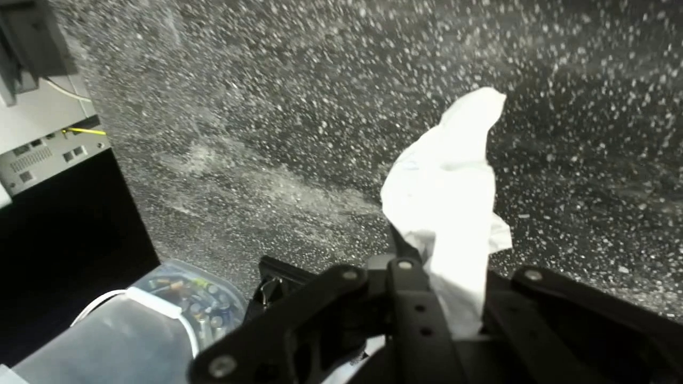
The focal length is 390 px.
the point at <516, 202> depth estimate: 9.7 inches
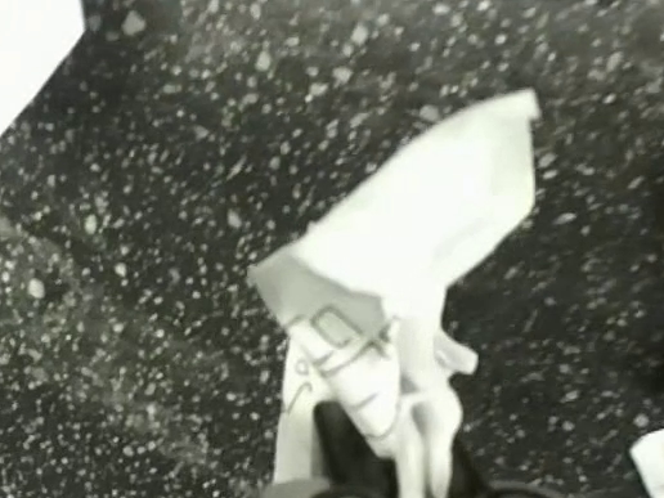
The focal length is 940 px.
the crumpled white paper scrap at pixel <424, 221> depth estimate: 6.0 inches
